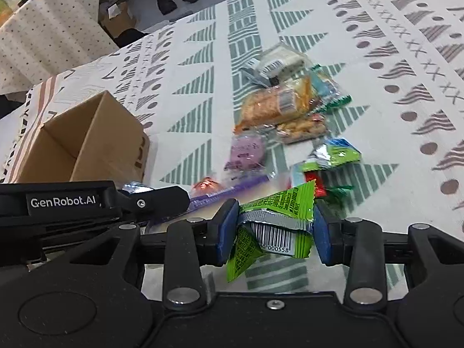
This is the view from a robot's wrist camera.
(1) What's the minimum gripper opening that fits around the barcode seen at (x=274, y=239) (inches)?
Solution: 0.6 in
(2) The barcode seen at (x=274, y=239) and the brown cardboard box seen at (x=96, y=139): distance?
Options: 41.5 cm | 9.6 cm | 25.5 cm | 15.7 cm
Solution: 25.5 cm
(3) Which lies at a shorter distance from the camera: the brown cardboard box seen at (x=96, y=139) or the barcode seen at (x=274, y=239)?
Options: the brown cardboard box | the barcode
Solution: the barcode
